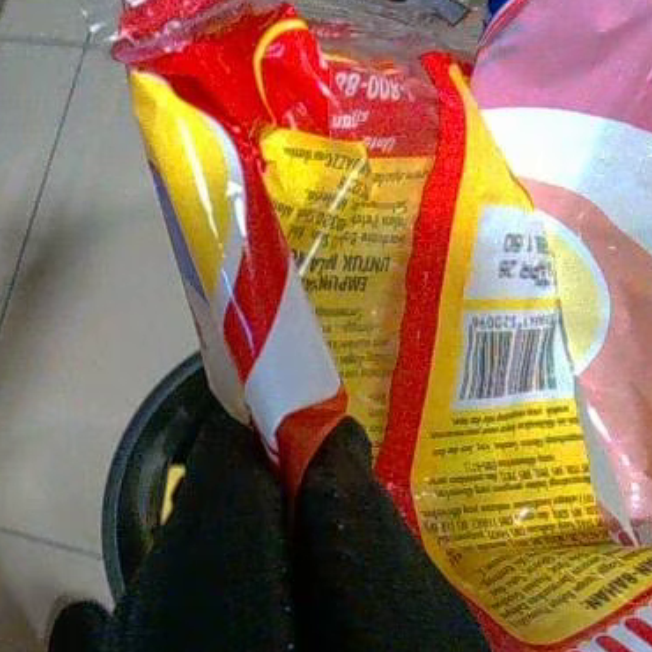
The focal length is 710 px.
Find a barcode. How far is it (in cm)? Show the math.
Location: (508, 362)
Edges: (507, 329), (509, 394)
Apparent size = sqrt((509 - 507)**2 + (394 - 329)**2) = 65 px
Real size ~ 1.2 cm
Distance = focal length * real size / apparent size = 710 * 1.2 / 65 = 13.1 cm
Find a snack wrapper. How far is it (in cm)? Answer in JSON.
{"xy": [483, 258], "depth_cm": 12.5}
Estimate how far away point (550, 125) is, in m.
0.125
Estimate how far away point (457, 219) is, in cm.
12.3
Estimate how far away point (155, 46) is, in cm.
8.2
